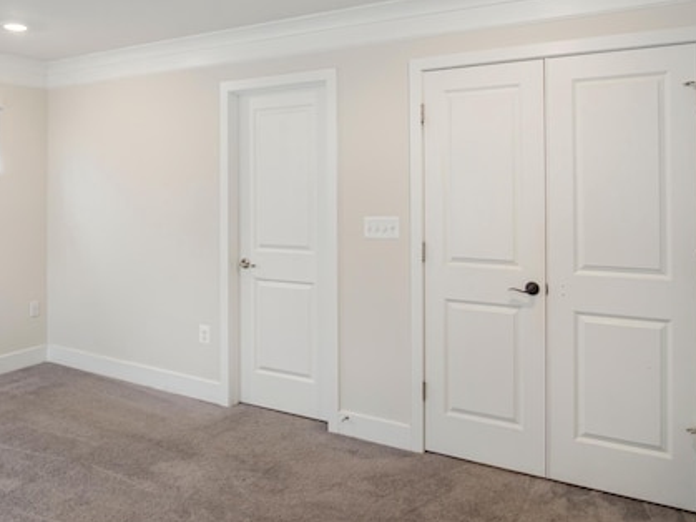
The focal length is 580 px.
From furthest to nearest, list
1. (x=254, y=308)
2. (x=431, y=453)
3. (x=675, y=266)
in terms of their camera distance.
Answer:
(x=254, y=308), (x=431, y=453), (x=675, y=266)

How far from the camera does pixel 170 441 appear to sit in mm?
3210

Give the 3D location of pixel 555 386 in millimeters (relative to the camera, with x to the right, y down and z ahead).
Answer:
(992, 607, 2965)

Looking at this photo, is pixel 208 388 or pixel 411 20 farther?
pixel 208 388

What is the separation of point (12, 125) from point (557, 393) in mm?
4182

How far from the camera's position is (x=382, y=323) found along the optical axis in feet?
10.9

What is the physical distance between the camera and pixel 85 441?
3152 millimetres

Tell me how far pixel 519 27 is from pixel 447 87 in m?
0.42

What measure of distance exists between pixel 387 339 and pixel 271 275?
916mm

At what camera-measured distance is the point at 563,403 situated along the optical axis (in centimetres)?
295

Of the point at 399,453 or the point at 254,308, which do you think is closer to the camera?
the point at 399,453

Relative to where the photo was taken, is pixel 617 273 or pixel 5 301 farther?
pixel 5 301

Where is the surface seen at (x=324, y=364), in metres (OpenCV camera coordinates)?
(-0.15, 0.63, 3.55)

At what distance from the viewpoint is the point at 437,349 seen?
3.20m

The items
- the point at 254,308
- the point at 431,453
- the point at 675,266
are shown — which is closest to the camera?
the point at 675,266

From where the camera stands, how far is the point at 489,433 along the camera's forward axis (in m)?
3.11

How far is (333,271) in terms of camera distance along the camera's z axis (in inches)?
135

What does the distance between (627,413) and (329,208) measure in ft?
5.89

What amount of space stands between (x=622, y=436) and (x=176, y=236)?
286 centimetres

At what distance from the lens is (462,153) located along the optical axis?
3.09 meters

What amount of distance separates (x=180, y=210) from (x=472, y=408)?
2.27m

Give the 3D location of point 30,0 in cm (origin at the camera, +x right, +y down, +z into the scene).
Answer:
(-169, -139, 291)

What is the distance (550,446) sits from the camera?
9.79 feet
